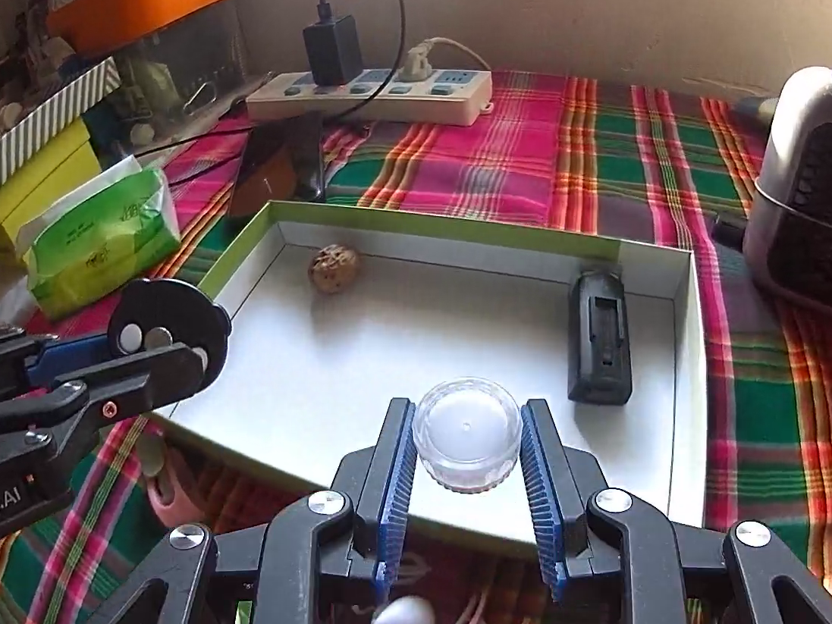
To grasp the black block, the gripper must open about 1.1 inches.
